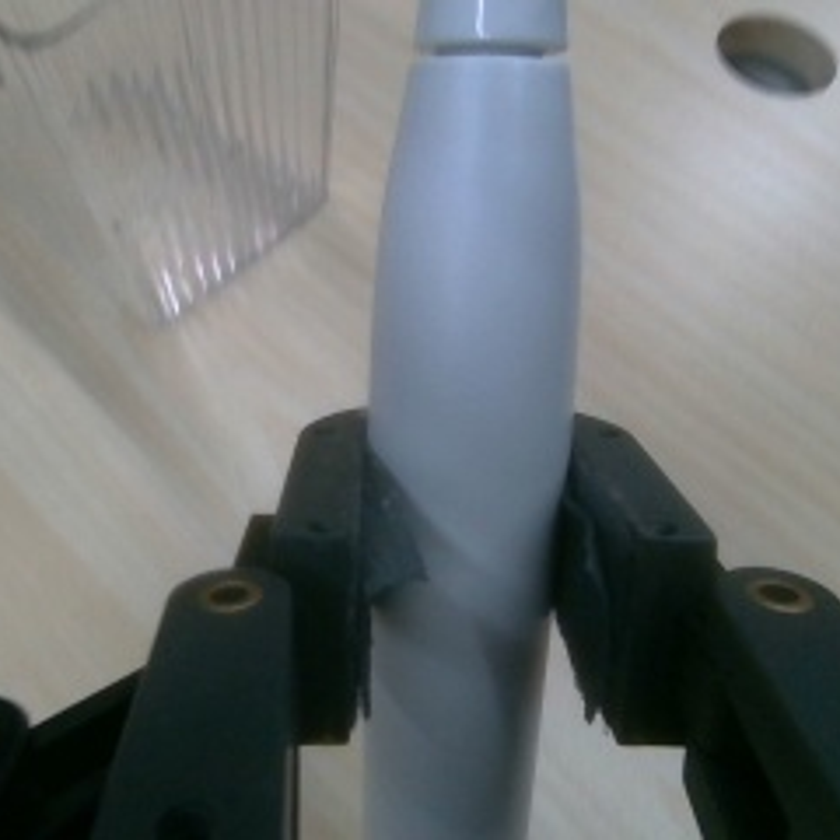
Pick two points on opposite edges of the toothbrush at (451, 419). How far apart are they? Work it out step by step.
Physical span ~ 2.3 cm
Edge pixels: (368, 415), (571, 425)
Apparent span = sqrt((571 - 368)**2 + (425 - 415)**2) = 203 px
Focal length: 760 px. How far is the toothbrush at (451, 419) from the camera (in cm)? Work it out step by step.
Distance from the camera = focal length * physical span / apparent span = 760 * 2.3 / 203 = 8.6 cm
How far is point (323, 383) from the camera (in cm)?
23.3
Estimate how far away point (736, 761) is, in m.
0.07
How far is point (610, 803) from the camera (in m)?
0.19
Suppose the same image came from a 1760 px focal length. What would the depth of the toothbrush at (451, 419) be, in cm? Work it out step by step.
Distance from the camera = focal length * physical span / apparent span = 1760 * 2.3 / 203 = 19.9 cm
